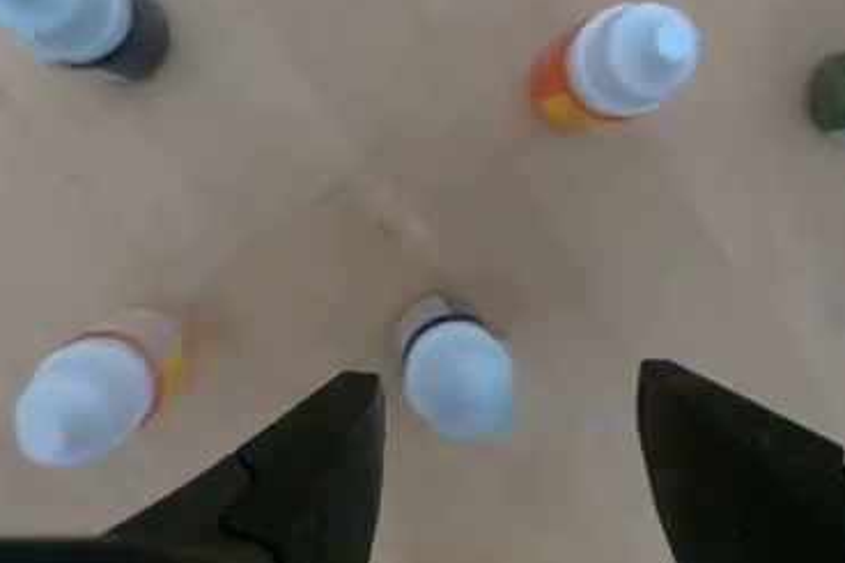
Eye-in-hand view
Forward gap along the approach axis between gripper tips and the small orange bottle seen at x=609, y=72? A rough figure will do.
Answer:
2 cm
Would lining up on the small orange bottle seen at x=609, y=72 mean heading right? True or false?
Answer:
true
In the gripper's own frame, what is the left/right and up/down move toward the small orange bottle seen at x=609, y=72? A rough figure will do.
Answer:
1 cm right / 4 cm up
